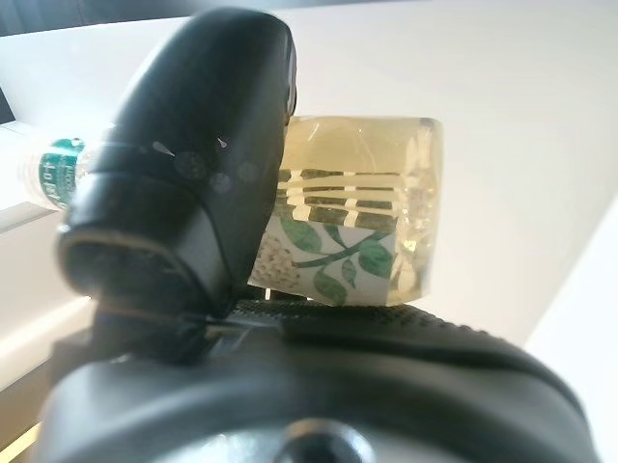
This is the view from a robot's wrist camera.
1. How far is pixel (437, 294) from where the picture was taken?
About 14.4 in from the camera.
